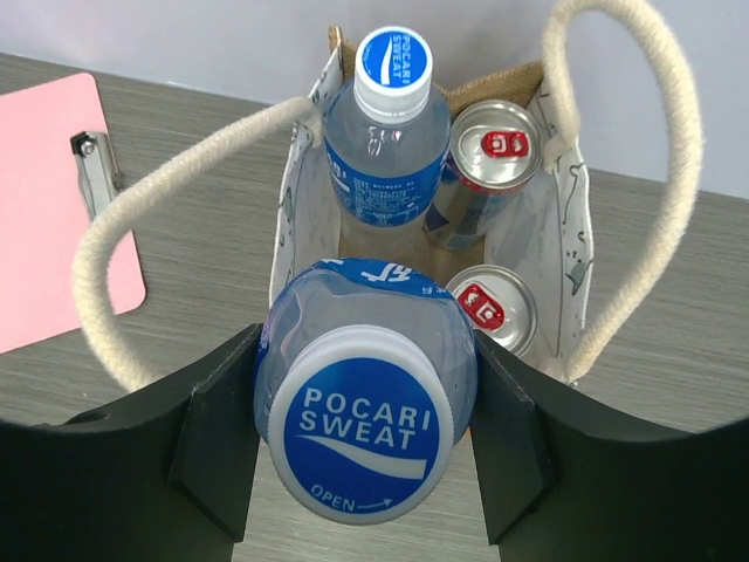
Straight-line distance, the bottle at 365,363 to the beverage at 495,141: 190 mm.
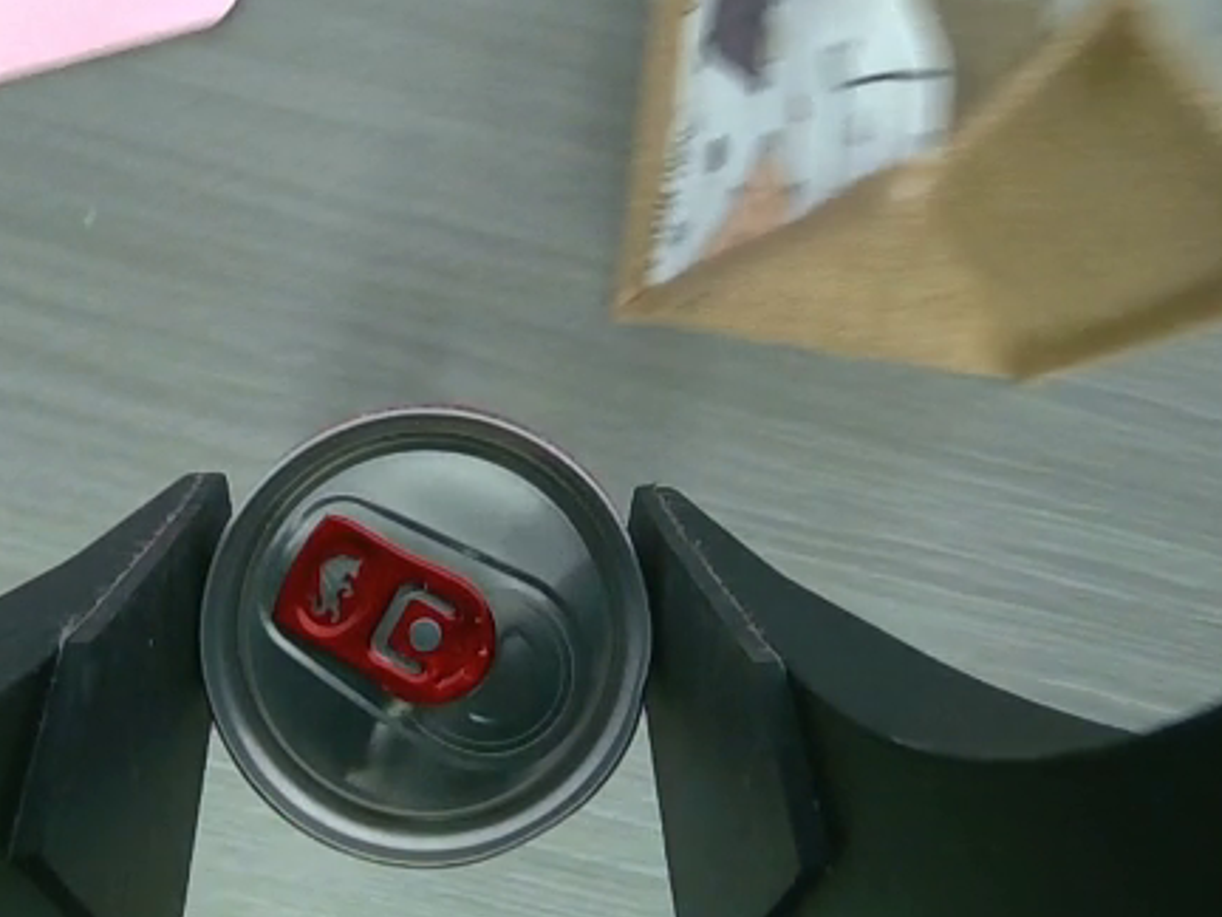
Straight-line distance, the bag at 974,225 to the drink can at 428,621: 239 mm.
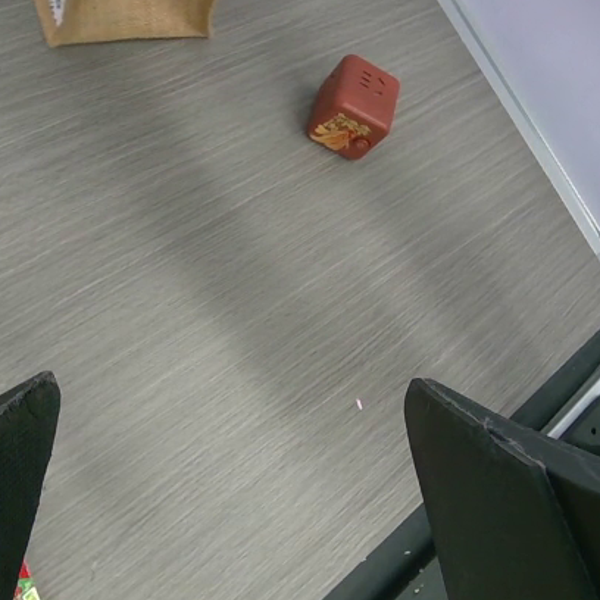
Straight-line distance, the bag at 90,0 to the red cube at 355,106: 219 mm.
